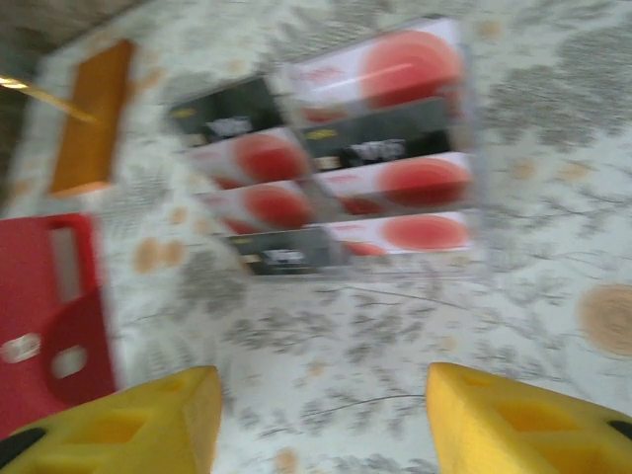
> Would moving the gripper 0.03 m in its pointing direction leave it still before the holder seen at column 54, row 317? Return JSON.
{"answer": true}
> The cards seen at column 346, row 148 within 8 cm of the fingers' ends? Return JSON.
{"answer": false}
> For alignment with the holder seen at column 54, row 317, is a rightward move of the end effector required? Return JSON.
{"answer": false}
